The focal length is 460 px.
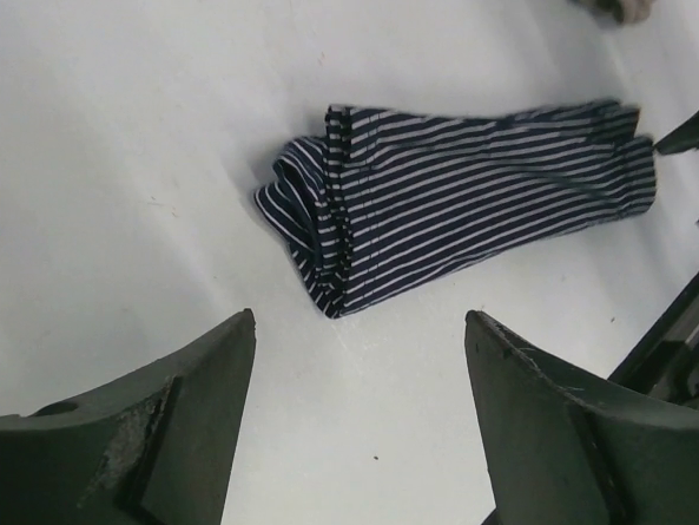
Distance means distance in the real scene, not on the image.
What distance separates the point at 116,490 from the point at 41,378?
15.7 cm

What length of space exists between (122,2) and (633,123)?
322mm

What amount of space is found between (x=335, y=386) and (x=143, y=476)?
17.4 centimetres

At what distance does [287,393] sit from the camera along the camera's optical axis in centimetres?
23.5

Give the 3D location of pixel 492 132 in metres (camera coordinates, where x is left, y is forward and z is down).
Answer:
(-0.089, 0.284, -0.081)

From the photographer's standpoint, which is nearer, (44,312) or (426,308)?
(44,312)

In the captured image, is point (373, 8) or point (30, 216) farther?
point (373, 8)

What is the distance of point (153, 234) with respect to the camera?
215 millimetres

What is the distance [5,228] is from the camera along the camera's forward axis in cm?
19.3

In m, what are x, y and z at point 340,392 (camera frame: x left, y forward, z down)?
(0.005, 0.246, 0.069)

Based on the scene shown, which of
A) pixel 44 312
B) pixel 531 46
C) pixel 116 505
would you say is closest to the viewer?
pixel 116 505

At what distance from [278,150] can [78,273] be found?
0.362 feet

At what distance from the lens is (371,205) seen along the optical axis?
238 mm

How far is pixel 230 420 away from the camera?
12.4 centimetres

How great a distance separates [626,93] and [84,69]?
38.1 centimetres

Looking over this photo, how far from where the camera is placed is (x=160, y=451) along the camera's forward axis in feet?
0.271

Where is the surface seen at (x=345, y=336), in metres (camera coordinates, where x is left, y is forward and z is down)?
(0.002, 0.250, 0.040)

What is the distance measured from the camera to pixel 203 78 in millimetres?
229

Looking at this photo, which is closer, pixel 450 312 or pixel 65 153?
pixel 65 153

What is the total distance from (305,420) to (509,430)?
15.3 cm

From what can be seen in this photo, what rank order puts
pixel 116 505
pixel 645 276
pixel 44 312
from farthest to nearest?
pixel 645 276 → pixel 44 312 → pixel 116 505

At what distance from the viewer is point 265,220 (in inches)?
9.32

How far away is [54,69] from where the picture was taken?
0.670 feet
